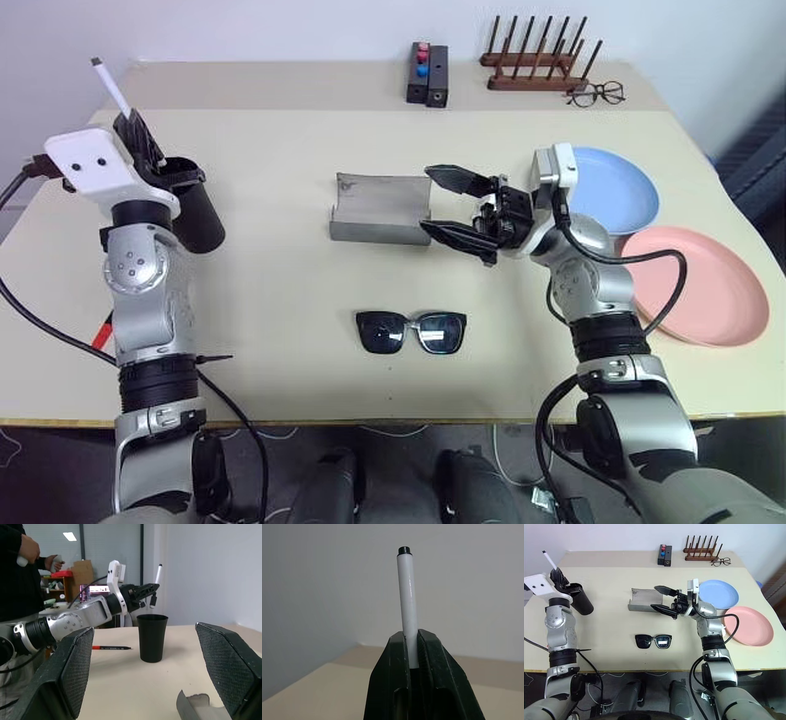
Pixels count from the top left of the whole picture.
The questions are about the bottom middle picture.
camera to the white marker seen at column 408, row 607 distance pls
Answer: About 0.089 m
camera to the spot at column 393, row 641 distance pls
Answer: About 0.079 m
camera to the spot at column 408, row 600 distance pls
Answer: About 0.089 m
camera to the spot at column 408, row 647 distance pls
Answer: About 0.086 m
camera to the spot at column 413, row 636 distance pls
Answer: About 0.088 m
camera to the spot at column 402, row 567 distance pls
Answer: About 0.092 m
